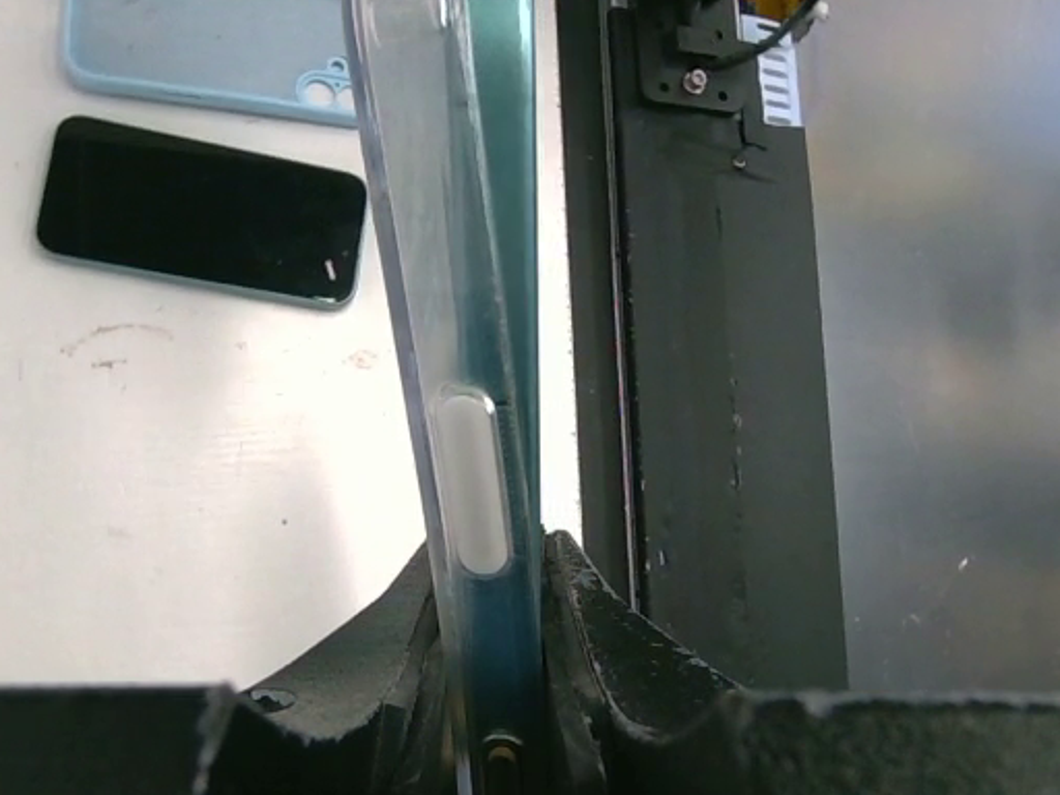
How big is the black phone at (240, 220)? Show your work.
Physical size ≈ 14.3 cm
Edges: (46, 180), (358, 245)
Apparent size = √((358 - 46)² + (245 - 180)²) = 319 px
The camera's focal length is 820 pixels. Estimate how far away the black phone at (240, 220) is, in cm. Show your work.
Distance = focal length · physical size / apparent size = 820 · 14.3 / 319 = 36.8 cm
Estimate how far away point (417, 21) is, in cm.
7.8
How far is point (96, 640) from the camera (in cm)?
36.1
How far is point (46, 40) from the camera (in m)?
0.375
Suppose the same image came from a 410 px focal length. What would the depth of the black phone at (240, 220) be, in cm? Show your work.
Distance = focal length · physical size / apparent size = 410 · 14.3 / 319 = 18.4 cm
